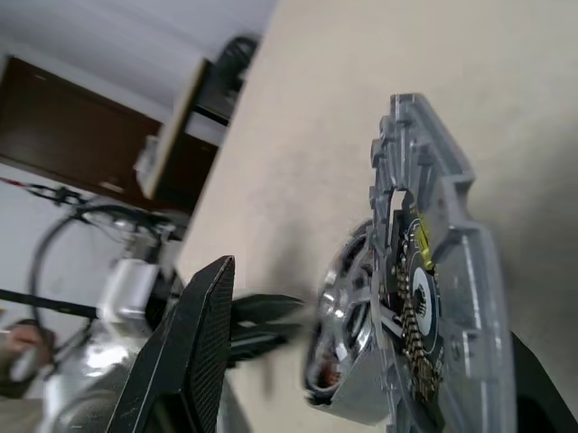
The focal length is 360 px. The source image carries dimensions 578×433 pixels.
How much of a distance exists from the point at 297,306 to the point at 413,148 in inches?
7.16

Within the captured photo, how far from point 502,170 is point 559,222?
0.039m

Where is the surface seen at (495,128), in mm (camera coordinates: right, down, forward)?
(103, -42, 172)

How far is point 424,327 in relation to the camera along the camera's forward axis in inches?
3.17

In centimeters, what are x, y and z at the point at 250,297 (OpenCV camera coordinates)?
(-2.3, 5.7, 24.7)

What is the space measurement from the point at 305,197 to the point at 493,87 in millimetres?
175

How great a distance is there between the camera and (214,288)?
0.084 m

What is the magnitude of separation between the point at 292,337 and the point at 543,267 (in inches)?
6.38

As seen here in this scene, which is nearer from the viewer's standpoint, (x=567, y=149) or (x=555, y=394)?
(x=555, y=394)

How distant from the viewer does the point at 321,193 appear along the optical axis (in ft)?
0.986

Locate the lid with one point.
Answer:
[424,270]

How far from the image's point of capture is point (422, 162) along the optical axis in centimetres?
7.3

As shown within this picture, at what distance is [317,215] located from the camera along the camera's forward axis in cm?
29.5

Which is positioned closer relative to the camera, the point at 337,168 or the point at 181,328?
the point at 181,328

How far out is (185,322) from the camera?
73 millimetres

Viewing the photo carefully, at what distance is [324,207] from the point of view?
11.33 inches

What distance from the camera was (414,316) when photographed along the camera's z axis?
0.293 feet
